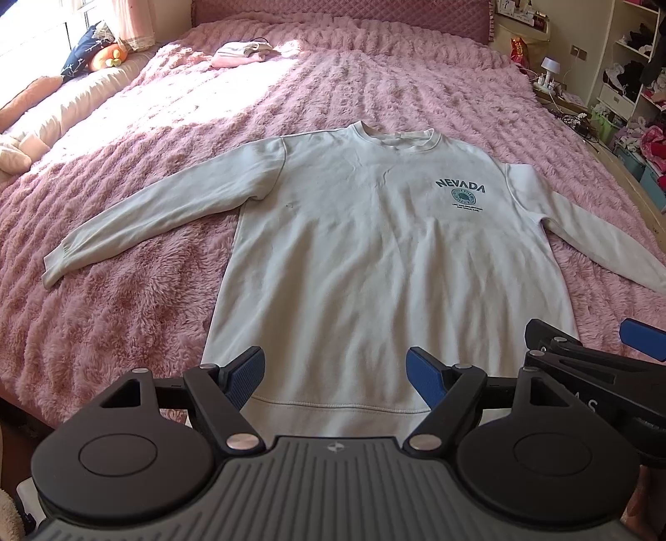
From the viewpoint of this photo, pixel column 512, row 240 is 427 millimeters away.
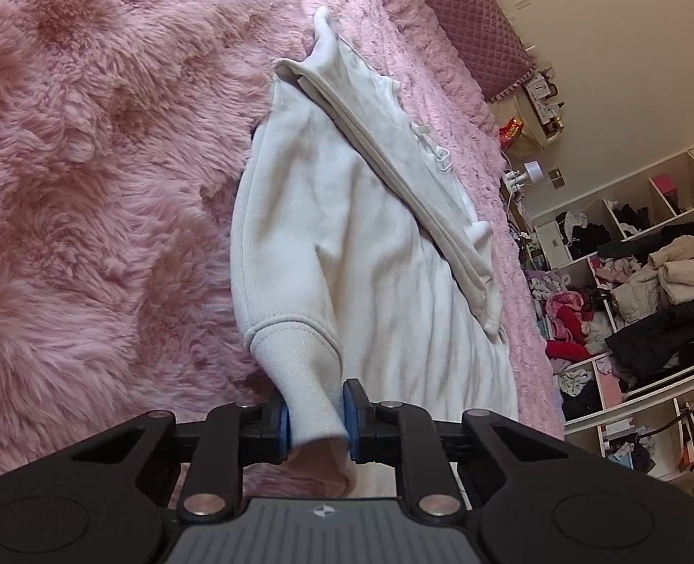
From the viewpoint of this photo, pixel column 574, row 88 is 2098 millimeters away.
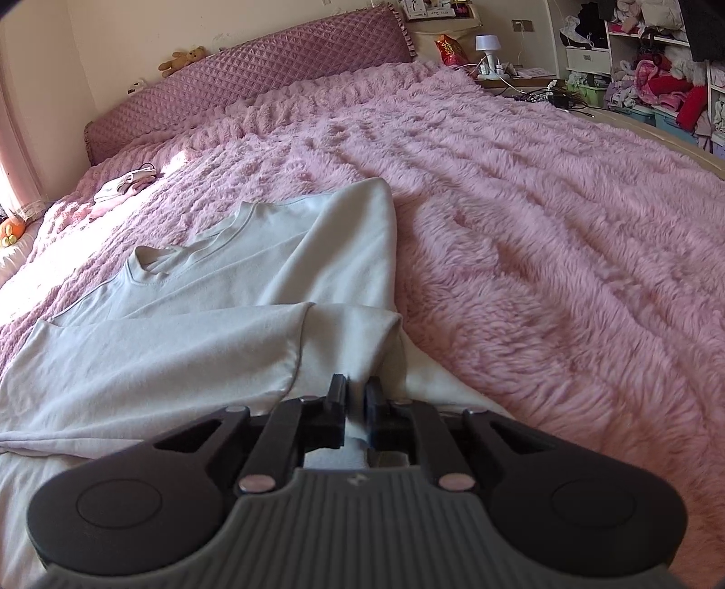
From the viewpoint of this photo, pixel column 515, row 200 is 260 millimeters away.
